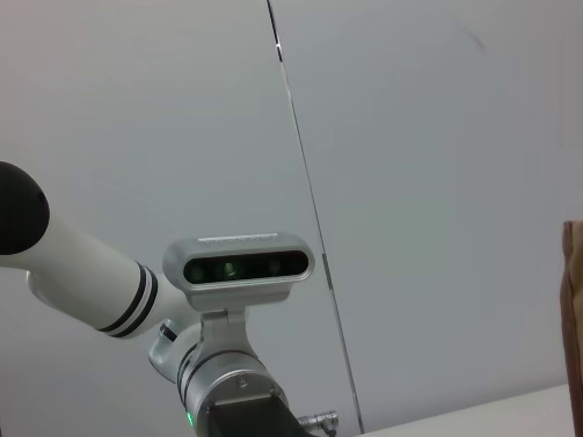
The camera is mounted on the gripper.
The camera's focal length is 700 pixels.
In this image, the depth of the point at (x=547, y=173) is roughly 84.8 centimetres.
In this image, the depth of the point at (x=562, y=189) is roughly 84.9 centimetres.
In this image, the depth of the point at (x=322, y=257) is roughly 83.3 centimetres.
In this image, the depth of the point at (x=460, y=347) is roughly 84.3 centimetres.
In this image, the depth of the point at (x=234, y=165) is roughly 82.6 centimetres.
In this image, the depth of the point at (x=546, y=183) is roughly 84.8 centimetres.
